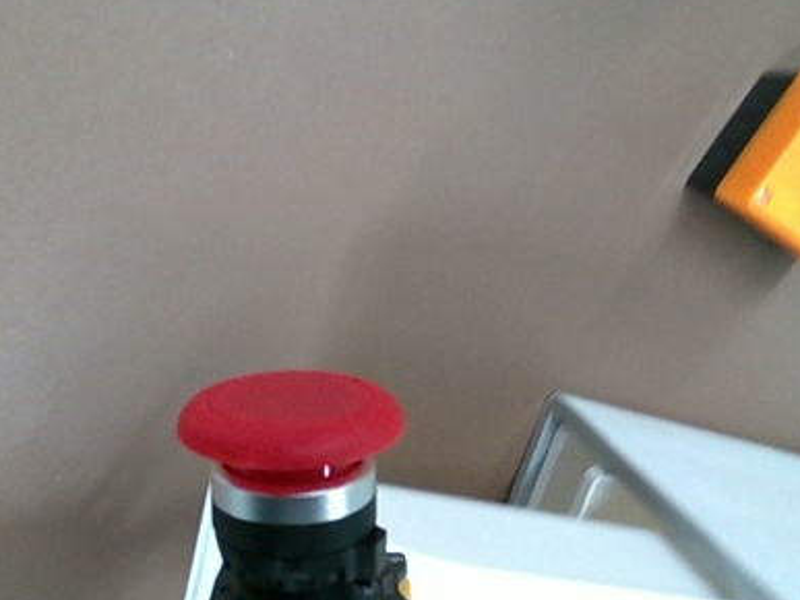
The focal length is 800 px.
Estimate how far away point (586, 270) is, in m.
0.461
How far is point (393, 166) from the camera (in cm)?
42.6
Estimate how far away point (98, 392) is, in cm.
45.5
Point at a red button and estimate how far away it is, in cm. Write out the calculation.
Pixel: (288, 429)
Endpoints: (178, 432), (402, 432)
Size in the image = 402 − 178 = 224 px
Real size ≈ 3.9 cm
Distance from the camera = focal length × real size ÷ size in the image = 800 × 3.9 ÷ 224 = 13.9 cm
